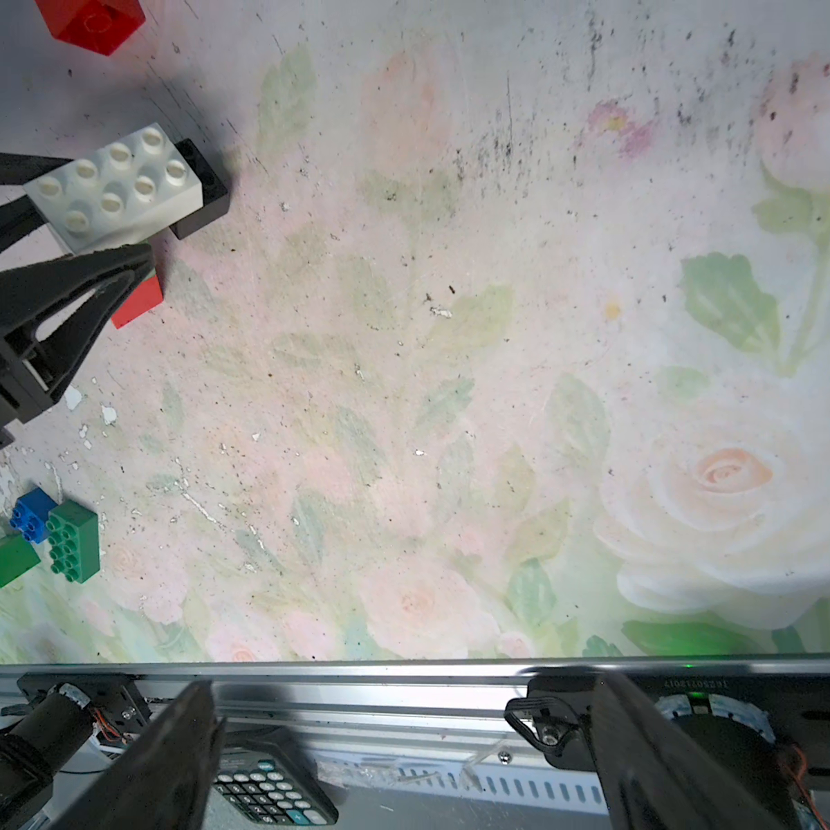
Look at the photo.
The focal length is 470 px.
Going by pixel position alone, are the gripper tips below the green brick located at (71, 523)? Yes.
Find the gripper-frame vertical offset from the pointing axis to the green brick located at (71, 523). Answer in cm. The gripper should go 15.4 cm down.
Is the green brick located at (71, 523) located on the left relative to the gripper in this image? Yes.
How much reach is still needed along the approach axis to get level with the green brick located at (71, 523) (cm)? About 25.3 cm, forward only.
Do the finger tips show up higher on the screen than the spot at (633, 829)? Yes.
